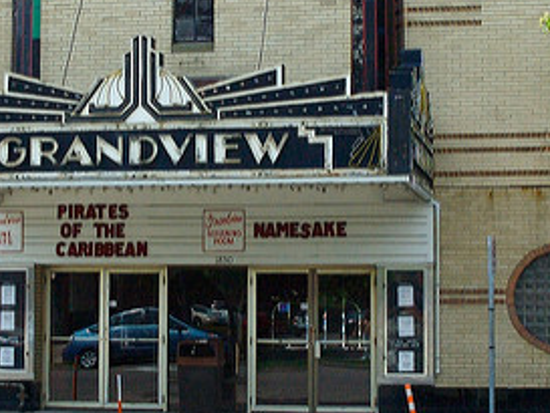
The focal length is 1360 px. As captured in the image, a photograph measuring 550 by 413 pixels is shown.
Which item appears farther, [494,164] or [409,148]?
[494,164]

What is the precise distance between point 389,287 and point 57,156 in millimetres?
5352

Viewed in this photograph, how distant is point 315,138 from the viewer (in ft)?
53.4

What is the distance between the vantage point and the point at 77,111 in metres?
17.2

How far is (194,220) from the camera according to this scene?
19729 millimetres

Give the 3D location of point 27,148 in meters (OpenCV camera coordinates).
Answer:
(-3.11, -0.73, 16.95)

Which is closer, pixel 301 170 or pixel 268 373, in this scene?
pixel 301 170

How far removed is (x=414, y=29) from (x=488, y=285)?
413 centimetres

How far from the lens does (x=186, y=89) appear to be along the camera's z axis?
1700cm

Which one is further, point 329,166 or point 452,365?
point 452,365

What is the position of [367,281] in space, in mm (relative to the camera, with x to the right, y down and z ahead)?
(1349, 1084, 19800)

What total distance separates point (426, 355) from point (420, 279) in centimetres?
108

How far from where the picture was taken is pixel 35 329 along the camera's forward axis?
20276mm

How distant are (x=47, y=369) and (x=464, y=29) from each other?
7992 mm

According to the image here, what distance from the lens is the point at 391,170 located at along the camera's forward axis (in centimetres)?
1609

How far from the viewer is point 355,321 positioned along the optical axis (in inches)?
778

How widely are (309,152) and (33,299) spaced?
5.93 meters

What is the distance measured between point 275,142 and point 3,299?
6005mm

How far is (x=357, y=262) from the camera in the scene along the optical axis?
763 inches

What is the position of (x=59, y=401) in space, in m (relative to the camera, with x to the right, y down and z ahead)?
(-3.25, 2.95, 20.47)

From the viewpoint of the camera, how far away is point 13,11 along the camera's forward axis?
20573 mm
